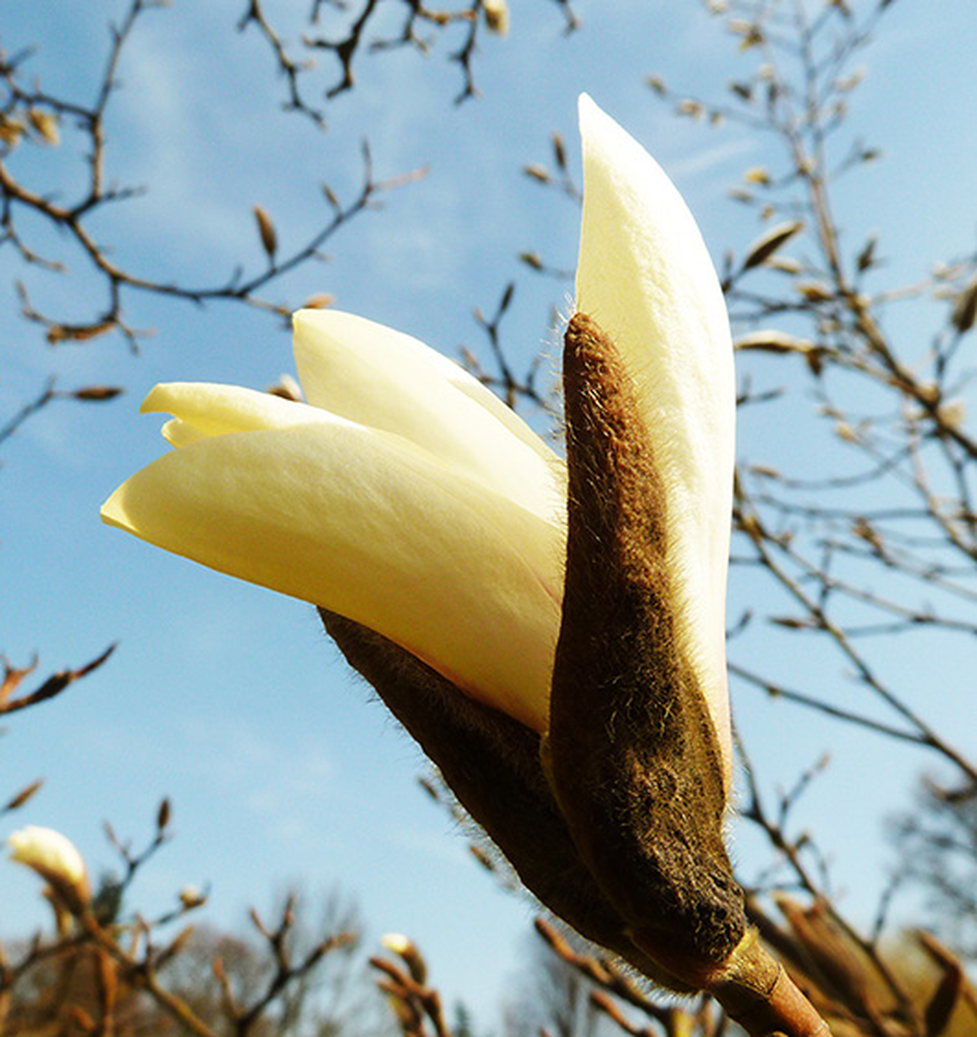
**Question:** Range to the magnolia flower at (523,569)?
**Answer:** Roughly 0.101 m.

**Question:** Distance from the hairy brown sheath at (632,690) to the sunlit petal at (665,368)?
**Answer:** Roughly 0.023 m.

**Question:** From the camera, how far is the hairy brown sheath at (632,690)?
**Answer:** Roughly 0.096 m.

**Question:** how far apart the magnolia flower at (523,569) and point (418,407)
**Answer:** Roughly 0.015 m.

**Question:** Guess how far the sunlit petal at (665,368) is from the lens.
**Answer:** Roughly 0.102 m.

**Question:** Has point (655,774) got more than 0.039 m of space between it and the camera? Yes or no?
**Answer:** Yes.

